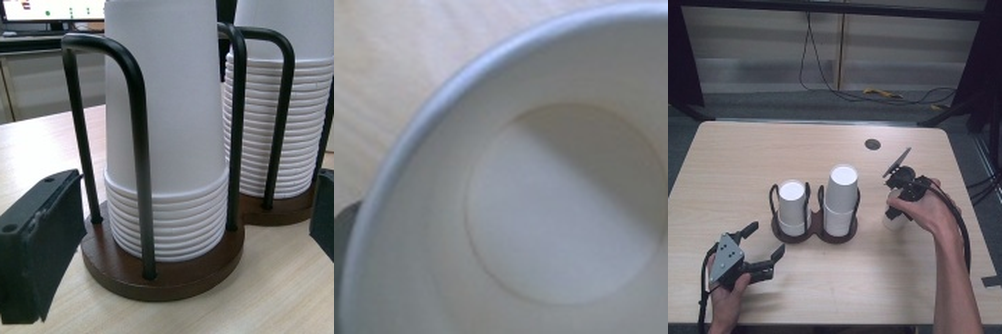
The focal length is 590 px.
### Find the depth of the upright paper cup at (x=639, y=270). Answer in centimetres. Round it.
13 centimetres.

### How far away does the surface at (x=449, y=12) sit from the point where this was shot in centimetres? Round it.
16 centimetres.

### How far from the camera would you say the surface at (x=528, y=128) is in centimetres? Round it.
14 centimetres.

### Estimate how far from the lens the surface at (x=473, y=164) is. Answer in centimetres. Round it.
14 centimetres.

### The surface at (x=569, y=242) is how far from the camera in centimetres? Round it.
13 centimetres.

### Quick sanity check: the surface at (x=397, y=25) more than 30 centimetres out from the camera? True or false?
False.

